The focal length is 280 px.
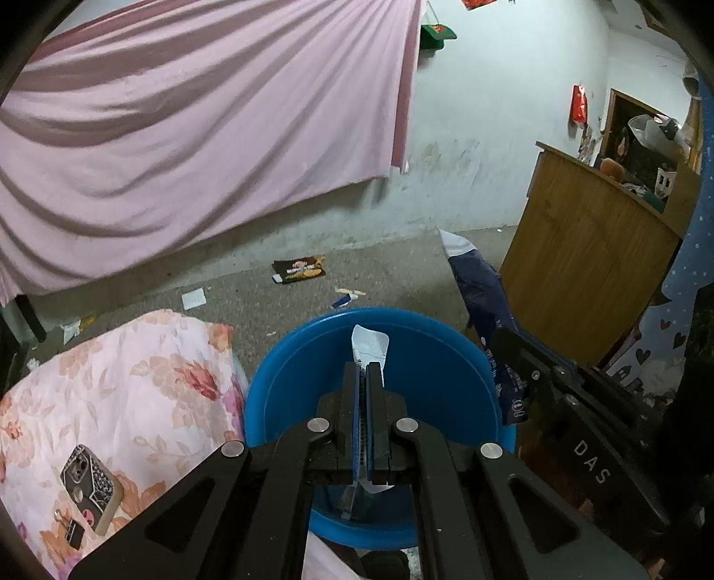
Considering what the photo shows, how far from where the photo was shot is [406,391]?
36.6 centimetres

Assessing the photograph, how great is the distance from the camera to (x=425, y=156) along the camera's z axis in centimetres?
114.7

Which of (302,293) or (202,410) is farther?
(302,293)

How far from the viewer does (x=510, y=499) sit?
4.4 centimetres

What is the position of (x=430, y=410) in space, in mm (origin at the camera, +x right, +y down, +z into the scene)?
(99, 150, 345)

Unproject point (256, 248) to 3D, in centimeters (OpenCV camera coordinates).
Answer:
(-41.6, -21.5, 105.6)

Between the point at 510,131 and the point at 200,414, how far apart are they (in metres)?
1.891

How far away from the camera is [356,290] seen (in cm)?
108.2

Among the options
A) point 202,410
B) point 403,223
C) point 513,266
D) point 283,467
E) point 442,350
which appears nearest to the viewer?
point 283,467

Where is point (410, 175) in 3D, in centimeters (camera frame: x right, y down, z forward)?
(24.3, -59.3, 117.8)

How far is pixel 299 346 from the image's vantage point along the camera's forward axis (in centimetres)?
29.0

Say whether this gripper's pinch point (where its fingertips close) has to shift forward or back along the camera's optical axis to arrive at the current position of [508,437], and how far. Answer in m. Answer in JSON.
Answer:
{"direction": "forward", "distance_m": 0.081}

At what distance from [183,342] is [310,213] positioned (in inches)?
36.47

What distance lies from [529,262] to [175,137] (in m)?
1.075

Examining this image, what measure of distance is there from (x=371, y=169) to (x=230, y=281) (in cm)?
72.0

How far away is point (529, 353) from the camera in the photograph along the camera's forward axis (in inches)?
4.57

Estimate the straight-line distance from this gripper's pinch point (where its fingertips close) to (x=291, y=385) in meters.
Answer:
0.183

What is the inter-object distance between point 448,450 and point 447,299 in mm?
1107

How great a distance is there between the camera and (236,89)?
593 mm

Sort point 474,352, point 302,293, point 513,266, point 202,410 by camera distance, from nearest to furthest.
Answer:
1. point 202,410
2. point 474,352
3. point 513,266
4. point 302,293

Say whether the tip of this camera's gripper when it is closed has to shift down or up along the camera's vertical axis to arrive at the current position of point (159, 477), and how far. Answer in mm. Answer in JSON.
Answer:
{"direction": "down", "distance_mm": 83}

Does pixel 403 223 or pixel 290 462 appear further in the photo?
pixel 403 223

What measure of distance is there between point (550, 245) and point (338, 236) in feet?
2.947

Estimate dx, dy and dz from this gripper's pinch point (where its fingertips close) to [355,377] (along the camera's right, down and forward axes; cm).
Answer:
(-0.1, -0.4, -2.2)

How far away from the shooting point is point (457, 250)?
173 millimetres

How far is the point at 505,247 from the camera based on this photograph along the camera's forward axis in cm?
159.0
